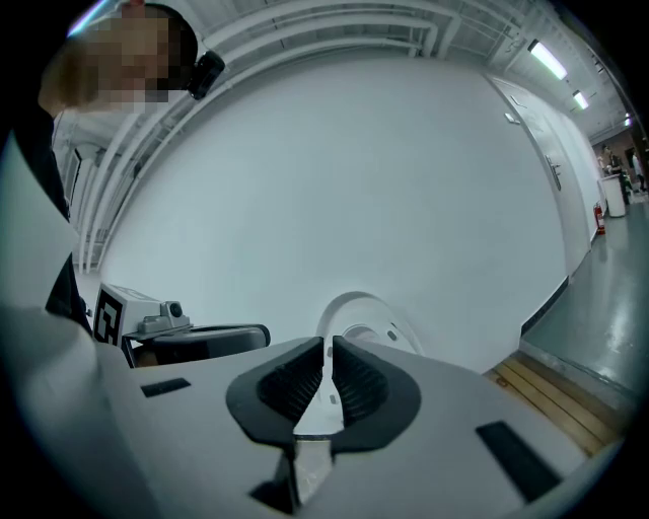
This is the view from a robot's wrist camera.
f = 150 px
(1) Which one is closer up, point (187, 240) or point (438, 149)? Tell me briefly.
Solution: Point (438, 149) sits closer.
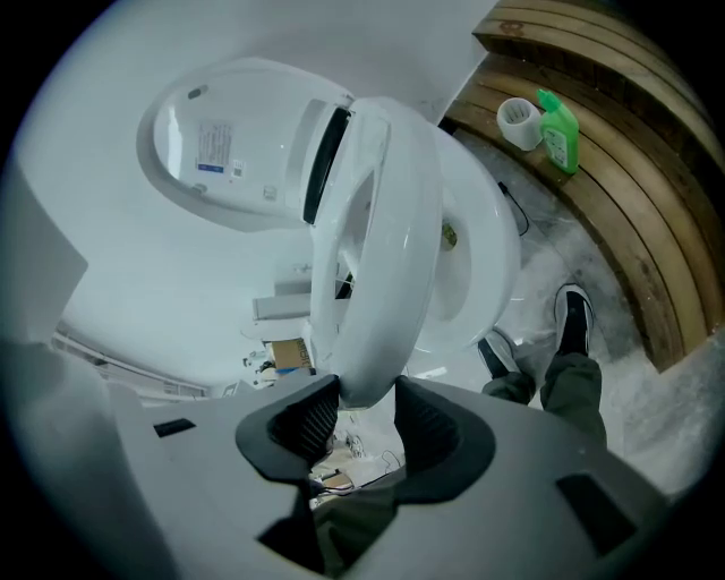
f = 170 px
(2) Which one is closer up, point (248, 337) or point (310, 404)? Tell me briefly.
Solution: Point (310, 404) sits closer.
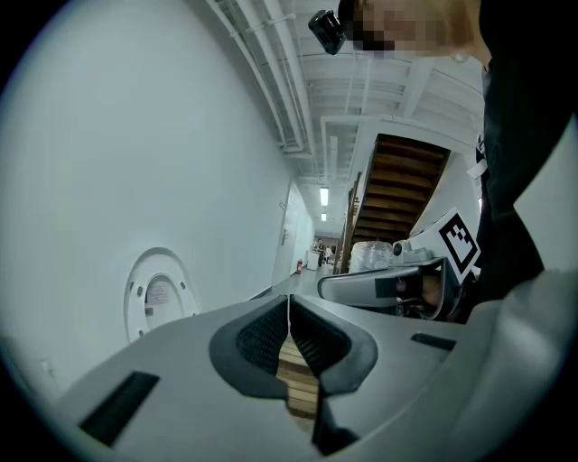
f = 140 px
(3) Which one is closer up, point (306, 216) or point (342, 174)? Tell me briefly.
Solution: Point (342, 174) sits closer.
